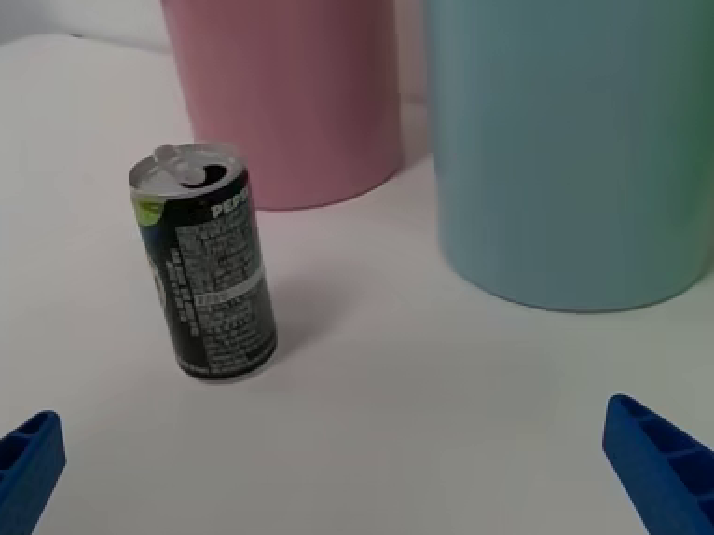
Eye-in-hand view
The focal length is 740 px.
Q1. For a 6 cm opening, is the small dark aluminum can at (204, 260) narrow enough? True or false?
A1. True.

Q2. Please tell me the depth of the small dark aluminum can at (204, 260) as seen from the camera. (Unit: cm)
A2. Approx. 31.7 cm.

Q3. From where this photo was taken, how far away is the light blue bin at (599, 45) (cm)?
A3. Approx. 29.5 cm.

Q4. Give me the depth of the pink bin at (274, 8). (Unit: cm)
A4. Approx. 42.5 cm.

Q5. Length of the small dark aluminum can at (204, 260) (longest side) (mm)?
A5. Approx. 113 mm.

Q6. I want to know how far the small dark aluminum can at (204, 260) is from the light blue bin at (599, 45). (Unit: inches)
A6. Approx. 7.3 in.

